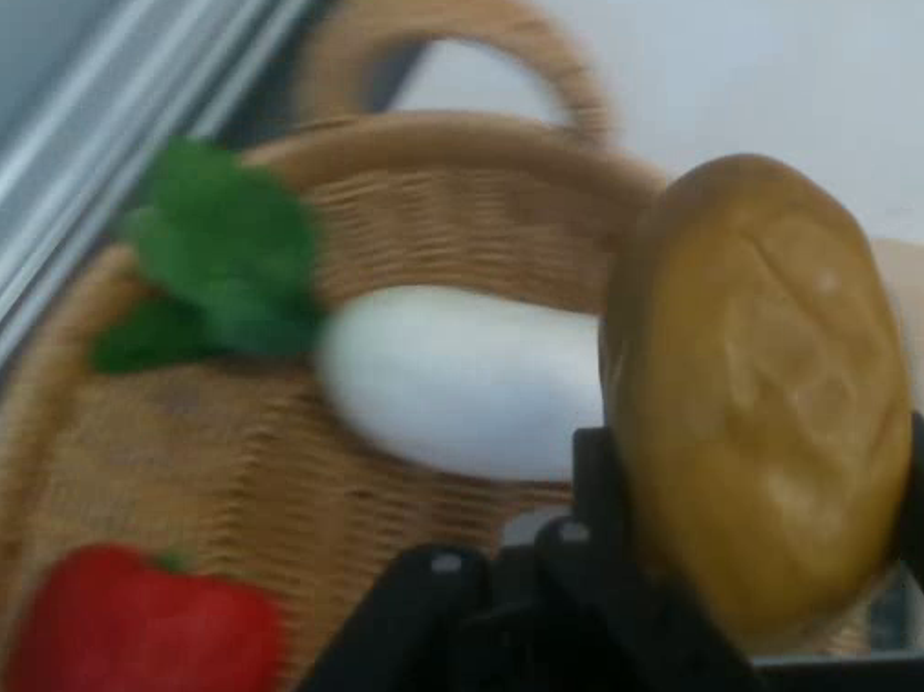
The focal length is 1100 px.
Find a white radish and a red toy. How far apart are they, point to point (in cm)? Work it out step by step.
White radish: pixel (456, 379), depth ≈ 36.0 cm
Red toy: pixel (138, 652), depth ≈ 32.9 cm
Offset in the image plane ≈ 12.0 cm
Depth offset = 36.0 − 32.9 = 3.1 cm
Straight-line distance = √(offset in the image plane² + depth offset²) = √(12.0² + 3.1²) = 12.4 cm
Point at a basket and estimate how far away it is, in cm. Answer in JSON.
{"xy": [183, 478], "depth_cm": 39.7}
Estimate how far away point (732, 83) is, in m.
0.454
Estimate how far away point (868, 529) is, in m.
0.151
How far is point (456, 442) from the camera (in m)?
0.363
